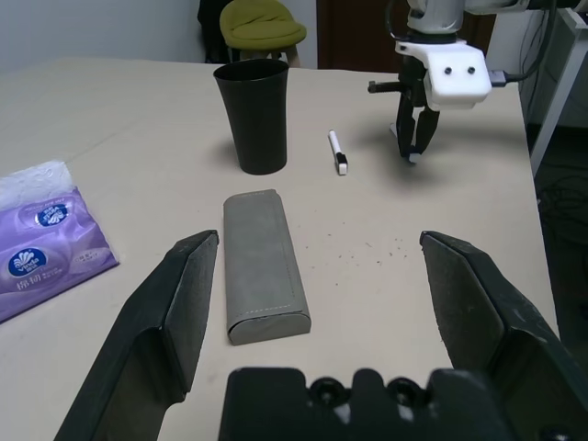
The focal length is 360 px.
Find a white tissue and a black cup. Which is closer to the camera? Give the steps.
White tissue: pixel (43, 181), depth: about 29.8 cm
Black cup: pixel (252, 84), depth: about 35.4 cm
Comparison: 29.8 < 35.4
Closer to the camera: white tissue
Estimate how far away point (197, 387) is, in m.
0.232
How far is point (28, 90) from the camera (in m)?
0.768
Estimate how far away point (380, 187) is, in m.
0.392
